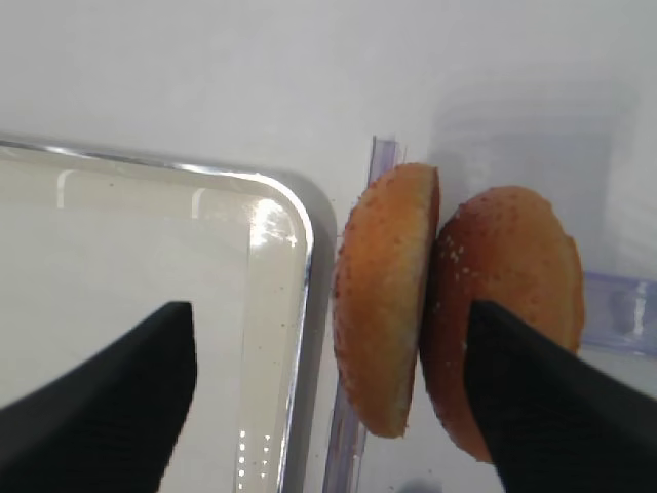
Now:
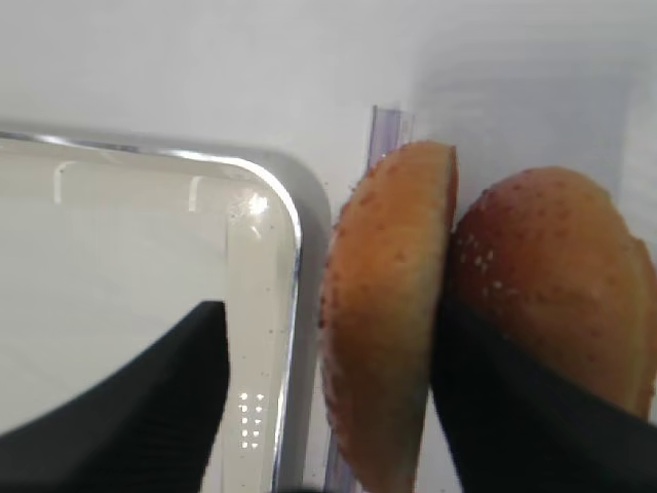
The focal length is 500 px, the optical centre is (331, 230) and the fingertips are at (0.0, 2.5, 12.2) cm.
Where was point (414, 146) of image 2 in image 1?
[405, 166]
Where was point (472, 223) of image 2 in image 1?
[450, 228]
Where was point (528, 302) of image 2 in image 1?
[487, 281]
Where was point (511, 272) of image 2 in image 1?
[475, 260]
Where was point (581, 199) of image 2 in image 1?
[527, 207]
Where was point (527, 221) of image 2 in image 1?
[488, 223]
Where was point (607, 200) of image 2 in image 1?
[548, 208]
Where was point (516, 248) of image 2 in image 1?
[480, 242]
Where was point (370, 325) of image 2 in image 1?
[374, 290]
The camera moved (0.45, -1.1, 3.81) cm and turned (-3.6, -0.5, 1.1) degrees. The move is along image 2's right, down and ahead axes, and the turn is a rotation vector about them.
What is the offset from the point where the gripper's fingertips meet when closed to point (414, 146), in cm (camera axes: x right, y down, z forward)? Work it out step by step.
Same point in image 1: (405, 166)
Lens distortion: small
With the camera's turn undone = (405, 166) rotated by (3.6, 0.5, -1.1) degrees = (409, 132)
Disparity in y = 132 - 146 = -14 px
Pixels from centre = 132 - 230 = -98 px
Depth = (focal length × move down - pixels from centre × move ahead) / disparity = (500 × (-1.1) - (-98) × 3.81) / (-14) = (-550 - (-373.38)) / (-14) = -176.62 / (-14) = 12.6 cm
Right of the camera = (x - centre x) × depth / focal length = (414 - 331) × 12.6 / 500 = 2.1 cm
Down from the camera = (y - centre y) × depth / focal length = (146 - 230) × 12.6 / 500 = -2.1 cm
From the fingertips = (right, down, depth) - fingertips = (2.1, -2.1, 12.6) - (0.0, 2.5, 12.2) = (2.1, -4.6, 0.4) cm
Would the fingertips close on that exact spot? no
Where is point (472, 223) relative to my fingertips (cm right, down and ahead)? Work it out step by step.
Same point in image 1: (450, 228)
Lens distortion: small
With the camera's turn undone = (450, 228) rotated by (3.6, 0.5, -1.1) degrees = (455, 194)
Disparity in y = 194 - 223 = -29 px
Pixels from centre = 194 - 230 = -36 px
Depth = (focal length × move down - pixels from centre × move ahead) / disparity = (500 × (-1.1) - (-36) × 3.81) / (-29) = (-550 - (-137.16)) / (-29) = -412.84 / (-29) = 14.2 cm
Right of the camera = (x - centre x) × depth / focal length = (472 - 331) × 14.2 / 500 = 4.0 cm
Down from the camera = (y - centre y) × depth / focal length = (223 - 230) × 14.2 / 500 = -0.2 cm
From the fingertips = (right, down, depth) - fingertips = (4.0, -0.2, 14.2) - (0.0, 2.5, 12.2) = (4.0, -2.7, 2.0) cm
Would the fingertips close on that exact spot? no
